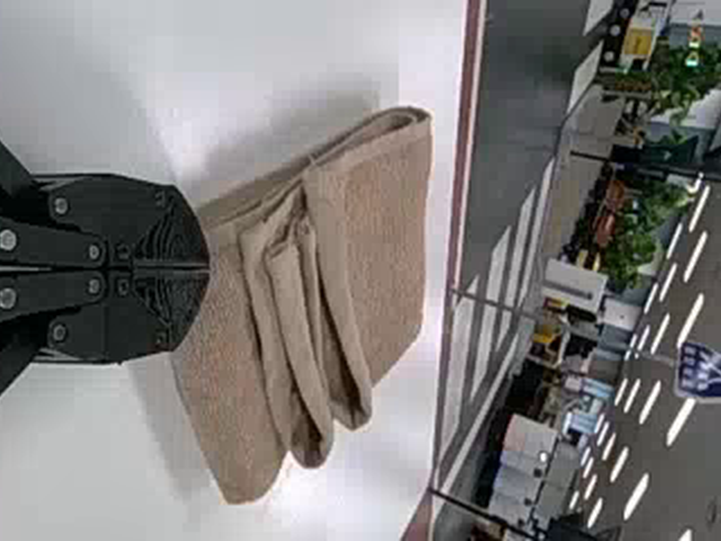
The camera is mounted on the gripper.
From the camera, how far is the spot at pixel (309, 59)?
It's 29.5 centimetres away.

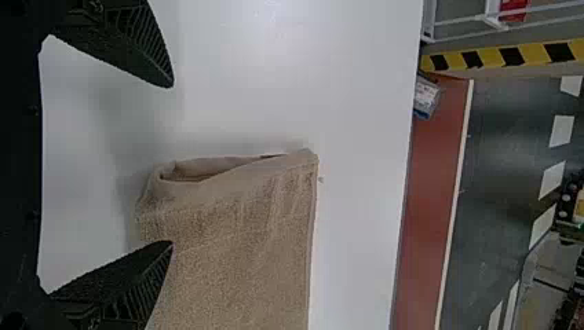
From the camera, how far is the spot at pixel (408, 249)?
It's 225.2 centimetres away.

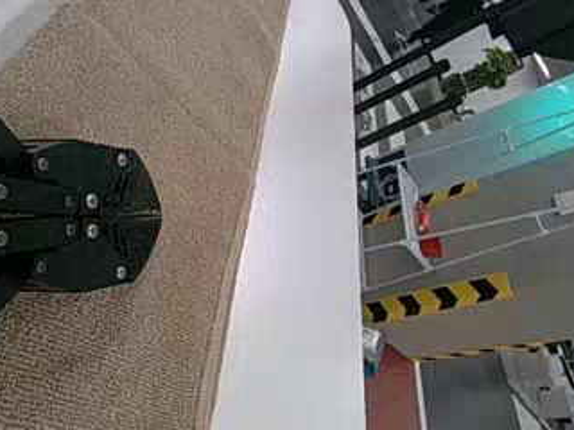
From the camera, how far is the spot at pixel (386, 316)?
It's 214.4 centimetres away.

